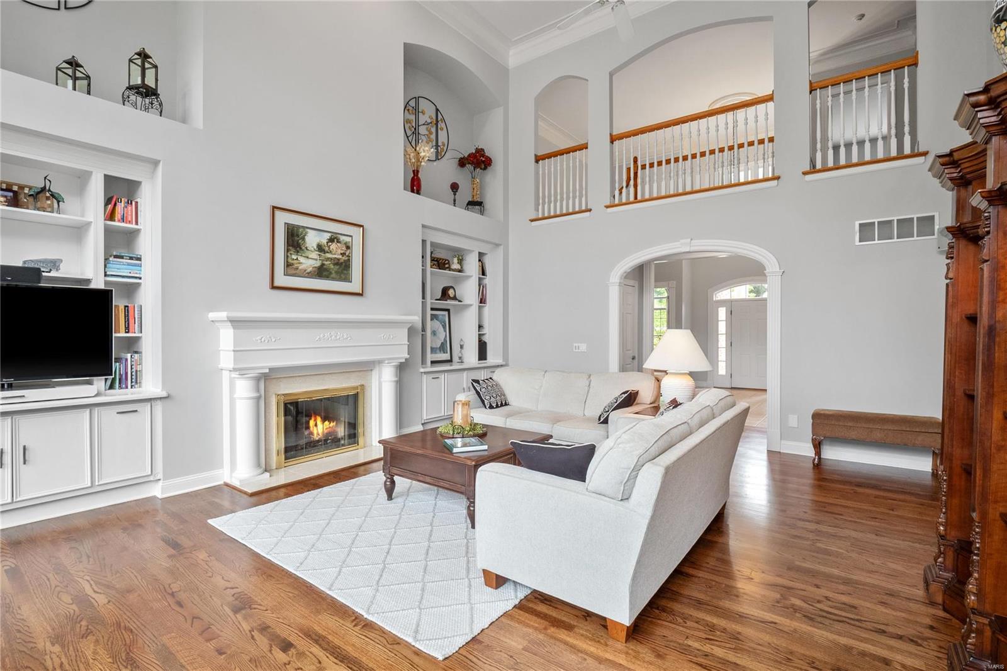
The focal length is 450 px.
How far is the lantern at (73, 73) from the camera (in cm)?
328.8
